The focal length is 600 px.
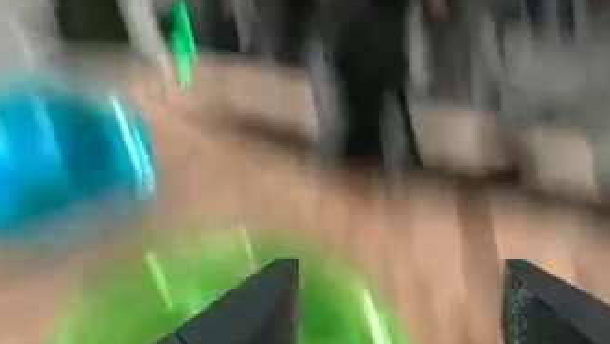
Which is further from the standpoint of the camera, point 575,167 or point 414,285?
point 575,167

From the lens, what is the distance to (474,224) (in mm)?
745

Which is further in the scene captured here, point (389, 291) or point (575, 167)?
point (575, 167)

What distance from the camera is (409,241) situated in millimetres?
692

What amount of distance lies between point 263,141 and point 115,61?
260 millimetres

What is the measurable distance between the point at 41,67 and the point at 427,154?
0.476 metres

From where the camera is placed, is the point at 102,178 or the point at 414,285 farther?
the point at 414,285

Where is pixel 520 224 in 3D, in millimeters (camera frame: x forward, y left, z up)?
(762, -282, -69)

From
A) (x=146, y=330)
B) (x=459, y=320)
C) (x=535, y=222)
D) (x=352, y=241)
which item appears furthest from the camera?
(x=535, y=222)

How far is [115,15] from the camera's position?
1.913 ft

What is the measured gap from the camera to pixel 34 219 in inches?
14.22

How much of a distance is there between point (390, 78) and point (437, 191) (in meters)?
0.179

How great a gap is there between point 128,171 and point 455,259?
1.328 feet

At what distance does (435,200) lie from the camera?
0.776 metres

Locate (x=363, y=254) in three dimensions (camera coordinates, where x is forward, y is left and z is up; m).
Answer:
(0.657, -0.065, -0.091)

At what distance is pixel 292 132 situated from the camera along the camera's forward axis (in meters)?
0.851

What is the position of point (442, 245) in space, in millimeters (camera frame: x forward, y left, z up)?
(696, -163, -86)

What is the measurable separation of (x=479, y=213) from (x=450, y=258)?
4.68 inches

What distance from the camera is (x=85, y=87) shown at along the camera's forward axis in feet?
1.953

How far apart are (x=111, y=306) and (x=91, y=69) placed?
36.8 cm

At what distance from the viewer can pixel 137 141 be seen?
1.401ft

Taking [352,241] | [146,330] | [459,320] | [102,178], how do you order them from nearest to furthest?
[146,330], [102,178], [459,320], [352,241]

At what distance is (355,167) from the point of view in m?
0.789
